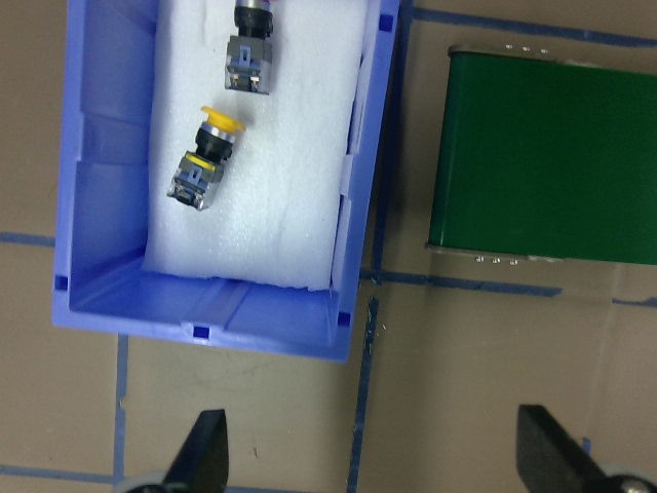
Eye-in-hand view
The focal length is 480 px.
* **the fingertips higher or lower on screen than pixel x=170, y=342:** lower
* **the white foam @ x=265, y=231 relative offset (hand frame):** 73 mm to the left, 42 mm up, 267 mm forward
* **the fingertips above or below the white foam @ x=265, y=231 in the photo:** below
